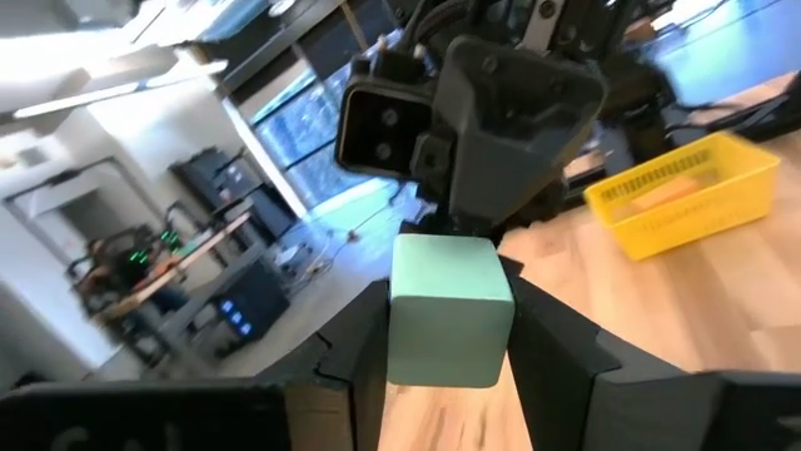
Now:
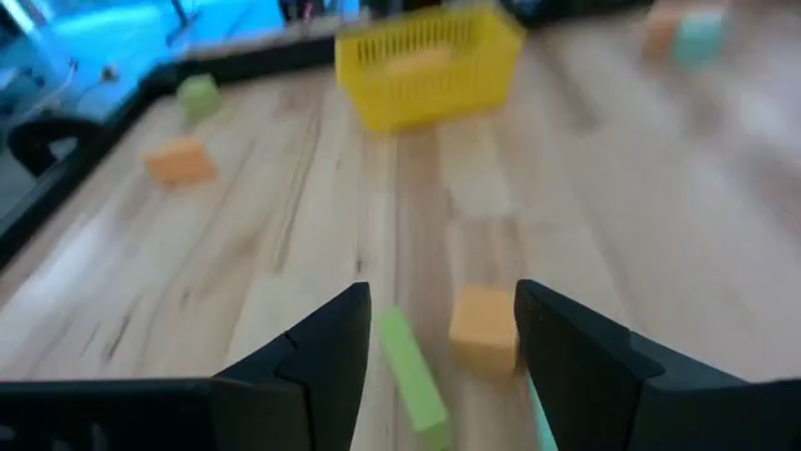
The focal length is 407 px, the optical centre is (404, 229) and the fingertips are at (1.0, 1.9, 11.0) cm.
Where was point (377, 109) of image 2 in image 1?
[637, 238]
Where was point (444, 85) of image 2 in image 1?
[702, 208]
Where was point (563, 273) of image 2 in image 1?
out of view
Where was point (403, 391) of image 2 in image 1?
out of view
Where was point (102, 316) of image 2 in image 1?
[463, 418]
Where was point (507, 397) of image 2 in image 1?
out of view
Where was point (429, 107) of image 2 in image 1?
[690, 229]
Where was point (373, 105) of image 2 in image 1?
[632, 236]
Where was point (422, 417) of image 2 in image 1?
out of view
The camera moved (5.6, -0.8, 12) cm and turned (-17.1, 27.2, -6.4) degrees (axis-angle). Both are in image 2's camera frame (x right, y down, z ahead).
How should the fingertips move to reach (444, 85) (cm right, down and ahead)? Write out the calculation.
In image 1: (702, 208)
Lens distortion: small, but there's too little parallax to triangulate reliably
Estimated depth ≈ 33.6 cm
Right of the camera = (x - centre x) * depth / focal length = (444 - 404) * 33.6 / 407 = 3.3 cm
Down from the camera = (y - centre y) * depth / focal length = (85 - 229) * 33.6 / 407 = -11.9 cm
From the fingertips = (right, down, depth) - fingertips = (3.3, -11.9, 33.6) - (1.0, 1.9, 11.0) = (2.3, -13.8, 22.6) cm
Would closing now pinch that exact spot? no
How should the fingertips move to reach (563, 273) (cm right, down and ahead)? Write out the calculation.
In image 1: out of view, so can't triangulate
Estimated depth ≈ 22.7 cm
Right of the camera = (x - centre x) * depth / focal length = (563 - 404) * 22.7 / 407 = 8.9 cm
Down from the camera = (y - centre y) * depth / focal length = (273 - 229) * 22.7 / 407 = 2.5 cm
From the fingertips = (right, down, depth) - fingertips = (8.9, 2.5, 22.7) - (1.0, 1.9, 11.0) = (7.9, 0.6, 11.7) cm
Would closing now pinch that exact spot? no
